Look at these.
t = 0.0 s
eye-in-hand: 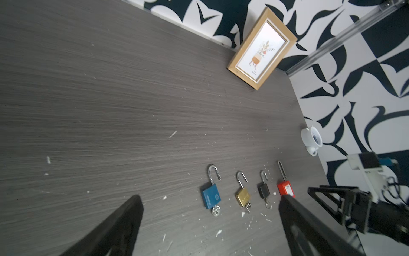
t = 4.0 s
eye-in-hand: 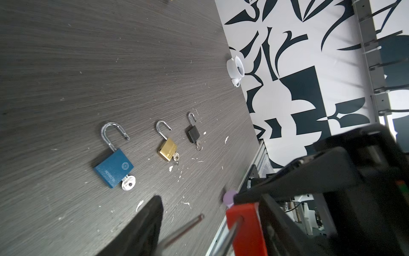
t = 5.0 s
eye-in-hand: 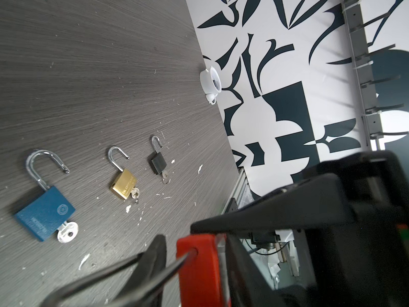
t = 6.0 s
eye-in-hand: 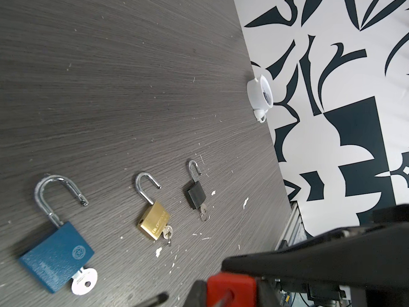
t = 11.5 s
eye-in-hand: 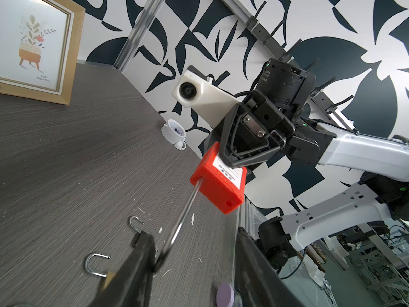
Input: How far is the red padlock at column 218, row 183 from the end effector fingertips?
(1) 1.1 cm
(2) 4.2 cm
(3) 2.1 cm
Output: (2)
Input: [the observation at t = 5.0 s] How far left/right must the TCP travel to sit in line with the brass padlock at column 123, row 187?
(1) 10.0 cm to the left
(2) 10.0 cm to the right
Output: (1)
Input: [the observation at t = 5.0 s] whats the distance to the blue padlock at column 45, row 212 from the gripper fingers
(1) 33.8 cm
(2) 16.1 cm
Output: (2)
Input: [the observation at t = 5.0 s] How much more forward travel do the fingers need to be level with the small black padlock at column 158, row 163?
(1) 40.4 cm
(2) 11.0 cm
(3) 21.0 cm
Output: (3)
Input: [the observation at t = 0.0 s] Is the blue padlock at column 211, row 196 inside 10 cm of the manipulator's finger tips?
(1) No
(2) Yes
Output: (1)
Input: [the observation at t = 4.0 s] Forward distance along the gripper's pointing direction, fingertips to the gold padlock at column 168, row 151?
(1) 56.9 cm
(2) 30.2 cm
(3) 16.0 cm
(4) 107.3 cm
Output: (3)
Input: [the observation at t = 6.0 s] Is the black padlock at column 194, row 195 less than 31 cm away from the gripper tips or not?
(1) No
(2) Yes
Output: (2)
